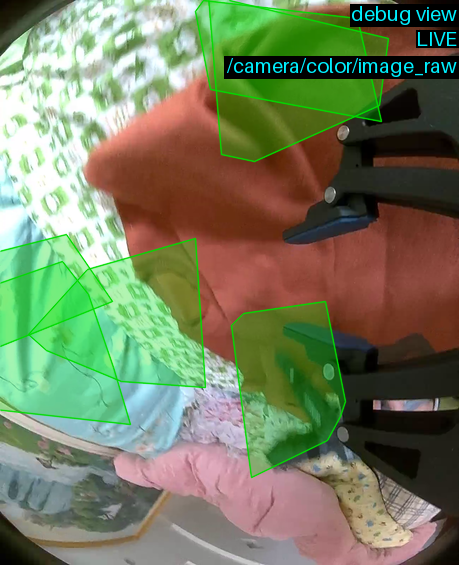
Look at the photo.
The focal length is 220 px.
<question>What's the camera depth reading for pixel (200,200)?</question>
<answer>roughly 0.189m</answer>
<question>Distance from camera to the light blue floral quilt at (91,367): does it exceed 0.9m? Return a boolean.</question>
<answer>false</answer>
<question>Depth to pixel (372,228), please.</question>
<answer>roughly 0.137m</answer>
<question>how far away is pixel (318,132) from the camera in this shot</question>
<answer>roughly 0.103m</answer>
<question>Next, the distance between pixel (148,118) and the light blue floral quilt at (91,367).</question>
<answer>roughly 0.444m</answer>
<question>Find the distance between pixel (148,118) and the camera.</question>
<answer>roughly 0.124m</answer>
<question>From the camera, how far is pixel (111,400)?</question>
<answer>roughly 0.393m</answer>
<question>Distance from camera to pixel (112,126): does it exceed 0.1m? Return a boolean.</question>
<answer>true</answer>
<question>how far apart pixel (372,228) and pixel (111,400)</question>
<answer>roughly 0.558m</answer>
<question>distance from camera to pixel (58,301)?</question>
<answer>roughly 0.299m</answer>
